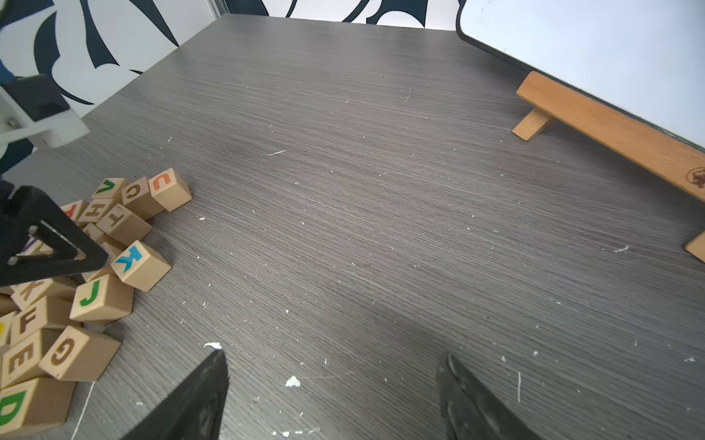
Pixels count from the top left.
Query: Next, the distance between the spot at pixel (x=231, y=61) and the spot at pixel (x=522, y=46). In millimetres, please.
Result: 494 mm
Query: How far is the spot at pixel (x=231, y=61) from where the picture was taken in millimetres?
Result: 497 mm
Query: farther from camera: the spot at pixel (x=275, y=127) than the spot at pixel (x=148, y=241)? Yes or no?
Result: yes
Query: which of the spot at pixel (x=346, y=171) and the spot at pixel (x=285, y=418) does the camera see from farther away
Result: the spot at pixel (x=346, y=171)
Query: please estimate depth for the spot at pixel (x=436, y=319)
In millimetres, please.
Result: 186 mm
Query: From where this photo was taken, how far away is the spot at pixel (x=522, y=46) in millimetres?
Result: 239 mm
